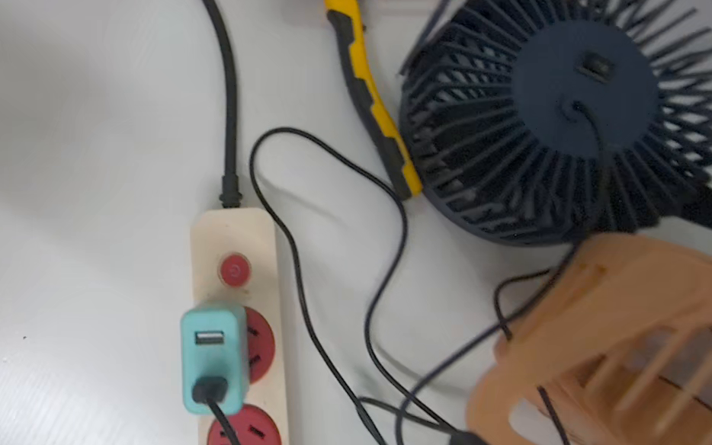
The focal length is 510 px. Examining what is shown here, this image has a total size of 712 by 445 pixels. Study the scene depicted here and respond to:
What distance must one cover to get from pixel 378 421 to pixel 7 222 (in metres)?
0.241

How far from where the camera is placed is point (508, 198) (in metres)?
0.273

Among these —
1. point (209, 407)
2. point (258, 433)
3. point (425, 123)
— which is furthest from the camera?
point (425, 123)

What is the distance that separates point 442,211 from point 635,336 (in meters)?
0.116

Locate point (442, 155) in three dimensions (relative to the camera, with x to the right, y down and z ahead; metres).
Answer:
(0.039, -0.032, 0.276)

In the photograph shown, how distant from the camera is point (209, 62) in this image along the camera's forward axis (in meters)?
0.303

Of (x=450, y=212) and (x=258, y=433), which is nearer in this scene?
(x=258, y=433)

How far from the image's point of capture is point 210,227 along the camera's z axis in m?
0.266

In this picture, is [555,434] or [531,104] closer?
[531,104]

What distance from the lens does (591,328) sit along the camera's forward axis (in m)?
0.225

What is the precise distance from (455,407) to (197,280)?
6.04 inches

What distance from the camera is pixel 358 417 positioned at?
11.90 inches

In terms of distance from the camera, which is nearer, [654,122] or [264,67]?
[654,122]

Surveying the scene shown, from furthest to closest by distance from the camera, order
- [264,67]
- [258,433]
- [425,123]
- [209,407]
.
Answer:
[264,67]
[425,123]
[258,433]
[209,407]

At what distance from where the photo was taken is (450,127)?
259 millimetres

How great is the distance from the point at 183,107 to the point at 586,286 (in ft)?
0.711

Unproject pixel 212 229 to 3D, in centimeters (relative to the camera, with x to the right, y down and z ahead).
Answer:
(-7.7, 0.4, 26.6)

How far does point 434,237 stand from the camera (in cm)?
31.9

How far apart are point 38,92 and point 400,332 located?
25.7 centimetres

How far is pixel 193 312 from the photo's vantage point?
0.218 m

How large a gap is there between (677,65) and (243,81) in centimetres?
20.8

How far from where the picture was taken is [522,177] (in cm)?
27.0

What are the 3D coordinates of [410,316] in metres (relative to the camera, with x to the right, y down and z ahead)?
(0.026, 0.048, 0.313)
